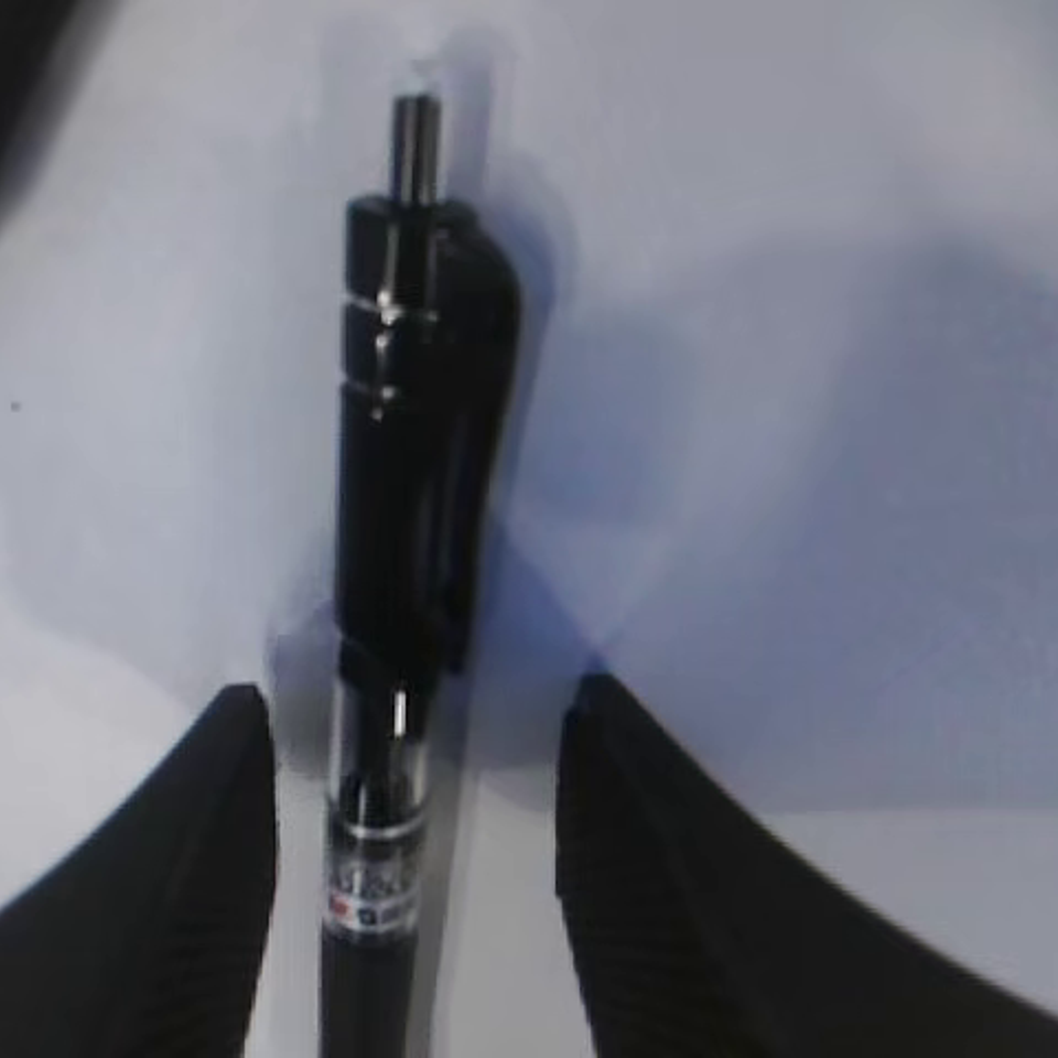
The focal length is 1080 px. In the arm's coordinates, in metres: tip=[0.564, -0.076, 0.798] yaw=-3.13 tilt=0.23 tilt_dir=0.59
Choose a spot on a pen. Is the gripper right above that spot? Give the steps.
Pen: at (402, 662)
Spot straight below the gripper: (413, 715)
Offset right in the image ≈ 0.000 m
Offset up in the image ≈ 0.014 m
Image right, in the arm's axes = (cos(yaw), sin(yaw)) = (cos(-3.13), sin(-3.13)) = (-1.000, -0.012)
Image up, in the arm's axes = (-sin(yaw), cos(yaw)) = (0.012, -1.000)
Move = offset right · image right + offset up · image up = 0.000 · (-1.000, -0.012) + 0.014 · (0.012, -1.000) = (0.000, -0.014) m
Goal = tip + move = (0.564, -0.076) + (0.000, -0.014) = (0.564, -0.090) m
Distance to move = √(0.000² + (-0.014)²) = 0.014 m
Lined up (within 0.02 m)? 0.014 < 0.02, so yes
